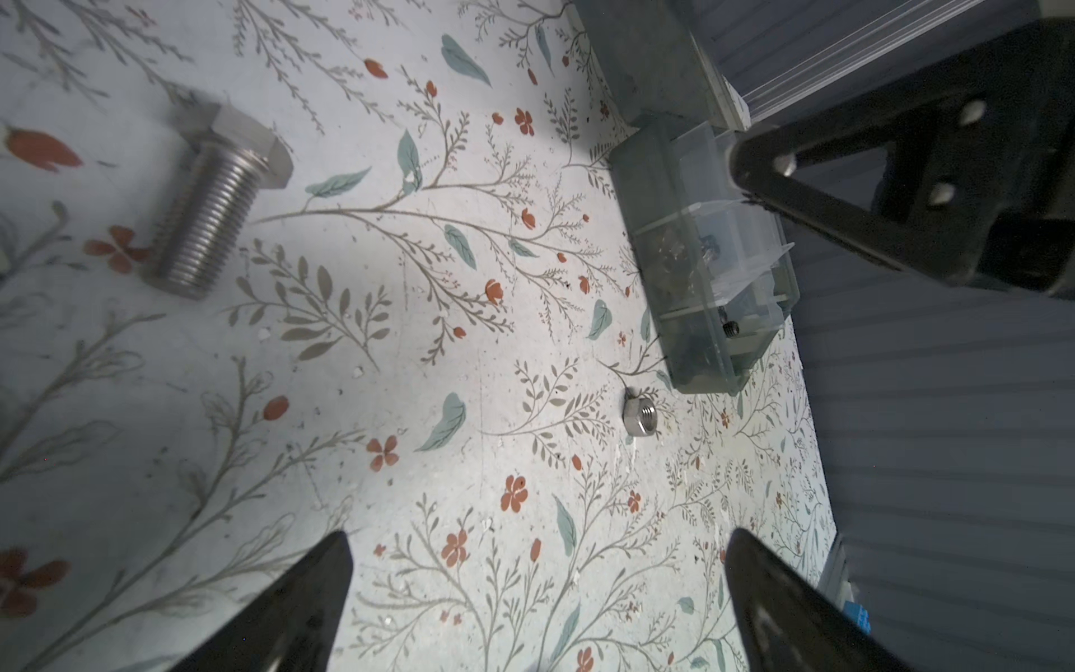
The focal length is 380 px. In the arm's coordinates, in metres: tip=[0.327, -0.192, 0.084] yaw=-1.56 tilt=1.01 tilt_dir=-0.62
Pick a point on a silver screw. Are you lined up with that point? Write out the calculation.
Silver screw: at (244, 162)
Spot straight below the gripper: (405, 521)
Gap right in the image ≈ -0.070 m
Gap up in the image ≈ 0.099 m
Image right, in the arm's axes = (cos(yaw), sin(yaw)) = (cos(-1.56), sin(-1.56)) = (0.011, -1.000)
Image up, in the arm's axes = (-sin(yaw), cos(yaw)) = (1.000, 0.011)
Move = gap right × image right + gap up × image up = -0.070 × (0.011, -1.000) + 0.099 × (1.000, 0.011) = (0.098, 0.071) m
Target = tip + move = (0.327, -0.192) + (0.098, 0.071) = (0.425, -0.121) m
Distance to move = √(0.098² + 0.071²) = 0.121 m
Lined up (within 0.02 m)? 0.121 ≥ 0.02, so no
